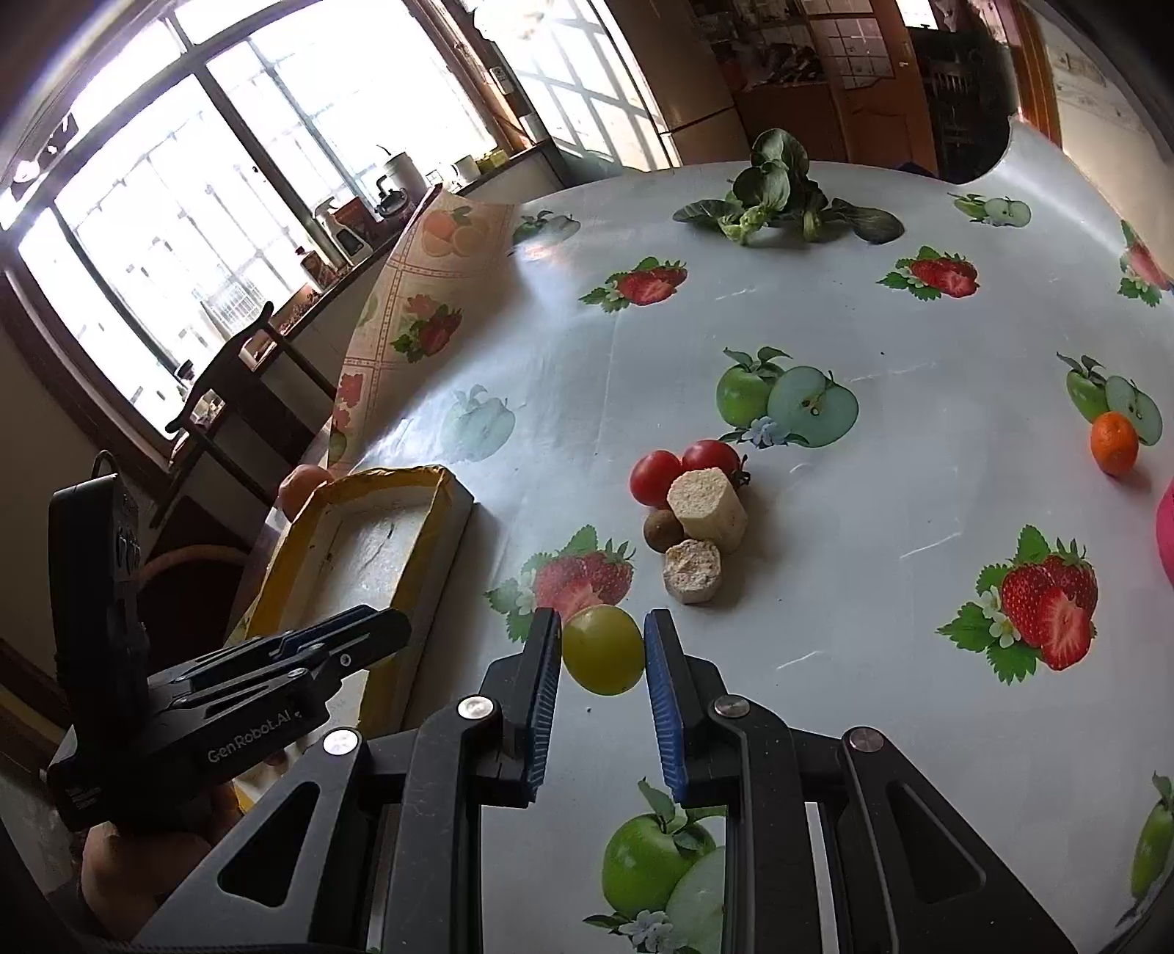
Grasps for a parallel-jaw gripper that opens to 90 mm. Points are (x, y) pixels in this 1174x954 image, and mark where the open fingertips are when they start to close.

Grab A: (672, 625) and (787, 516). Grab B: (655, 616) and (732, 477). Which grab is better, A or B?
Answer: B

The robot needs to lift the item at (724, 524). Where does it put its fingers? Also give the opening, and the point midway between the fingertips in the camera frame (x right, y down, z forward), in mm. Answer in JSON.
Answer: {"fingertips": [[639, 573], [768, 511]], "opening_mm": 74, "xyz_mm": [54, 20, 227]}

